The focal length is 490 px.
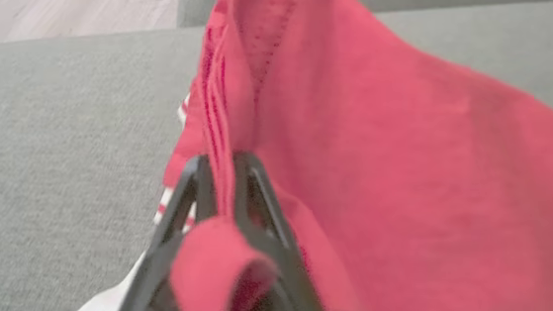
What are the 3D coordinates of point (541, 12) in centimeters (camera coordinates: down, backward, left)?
(-8.3, -29.3, -15.1)

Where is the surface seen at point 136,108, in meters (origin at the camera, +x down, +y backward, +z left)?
(-0.027, -0.271, 0.080)

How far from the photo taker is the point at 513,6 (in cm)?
30.5

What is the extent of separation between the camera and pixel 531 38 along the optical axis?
27.0 cm

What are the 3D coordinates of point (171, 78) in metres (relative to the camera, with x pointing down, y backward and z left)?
(-0.047, -0.289, 0.064)

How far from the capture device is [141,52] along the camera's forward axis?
32.6 cm

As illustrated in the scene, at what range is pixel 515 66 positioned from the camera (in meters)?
0.250

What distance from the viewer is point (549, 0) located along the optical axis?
40.9cm

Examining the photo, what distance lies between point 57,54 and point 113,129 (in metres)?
0.131

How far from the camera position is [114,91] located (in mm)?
290

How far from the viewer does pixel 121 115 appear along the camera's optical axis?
0.266m

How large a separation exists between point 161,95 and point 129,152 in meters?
0.048

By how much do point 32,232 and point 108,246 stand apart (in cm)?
4.2

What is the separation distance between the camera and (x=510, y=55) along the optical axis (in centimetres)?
25.8

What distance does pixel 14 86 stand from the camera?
31.6 centimetres
